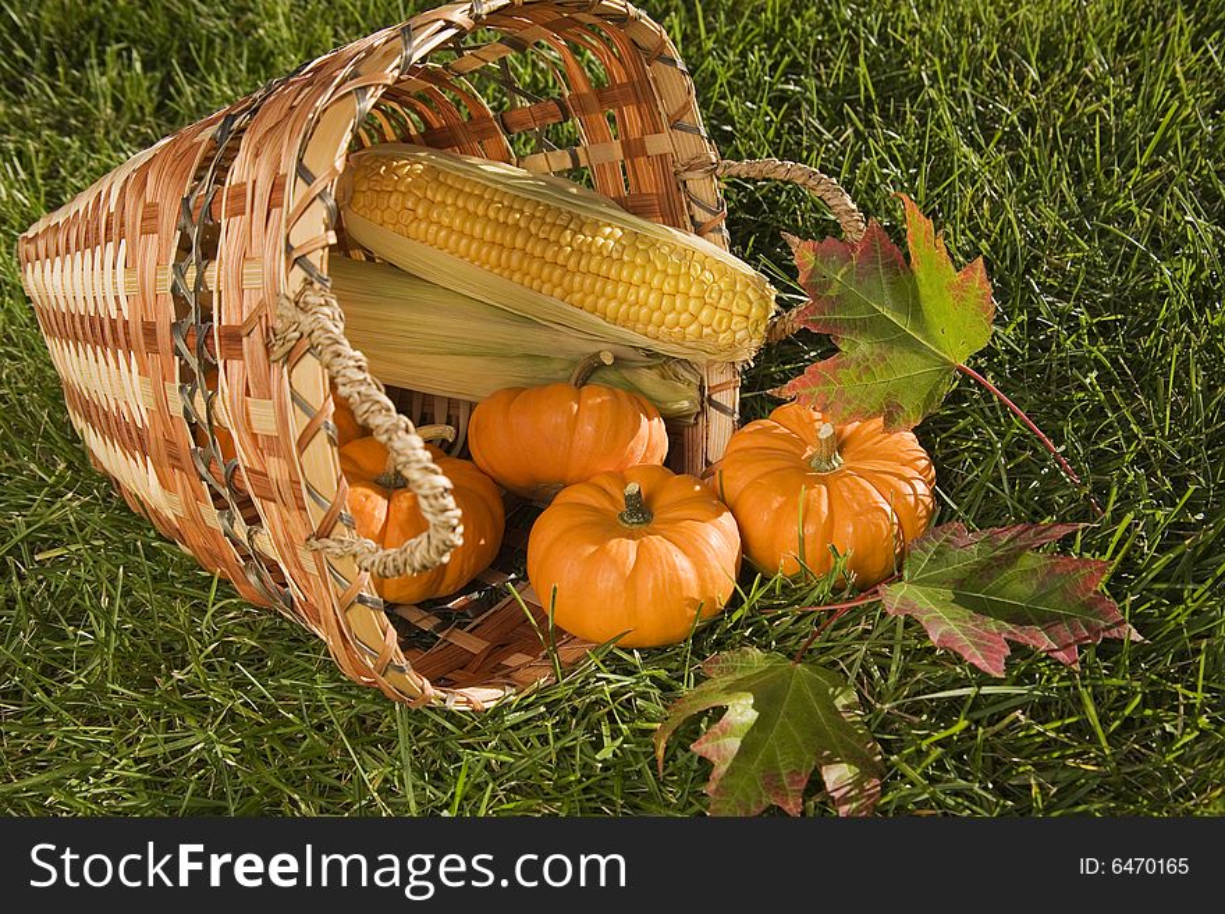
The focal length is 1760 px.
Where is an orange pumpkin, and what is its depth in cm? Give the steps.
Location: (824, 493)
Opposite edges: (710, 476), (933, 509)
Apparent size = √((933 - 710)² + (509 - 476)²) = 225 px
Actual size ≈ 8.7 cm
Depth = focal length × actual size / apparent size = 1760 × 8.7 / 225 = 68.1 cm
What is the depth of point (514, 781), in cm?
61.7
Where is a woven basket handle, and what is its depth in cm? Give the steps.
Location: (383, 429)
Opposite edges: (305, 287), (430, 568)
Apparent size = √((430 - 305)² + (568 - 287)²) = 308 px
Actual size ≈ 9.7 cm
Depth = focal length × actual size / apparent size = 1760 × 9.7 / 308 = 55.4 cm
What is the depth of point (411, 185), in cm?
71.2
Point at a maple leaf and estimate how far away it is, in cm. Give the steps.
Location: (1005, 593)
Opposite edges: (883, 587), (1139, 635)
Apparent size = √((1139 - 883)² + (635 - 587)²) = 260 px
Actual size ≈ 9.2 cm
Depth = focal length × actual size / apparent size = 1760 × 9.2 / 260 = 62.3 cm
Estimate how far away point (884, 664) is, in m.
0.642
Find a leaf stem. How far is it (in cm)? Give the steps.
Location: (1032, 429)
Opposite edges: (965, 365), (1101, 514)
Apparent size = √((1101 - 965)² + (514 - 365)²) = 202 px
Actual size ≈ 7.8 cm
Depth = focal length × actual size / apparent size = 1760 × 7.8 / 202 = 68.0 cm
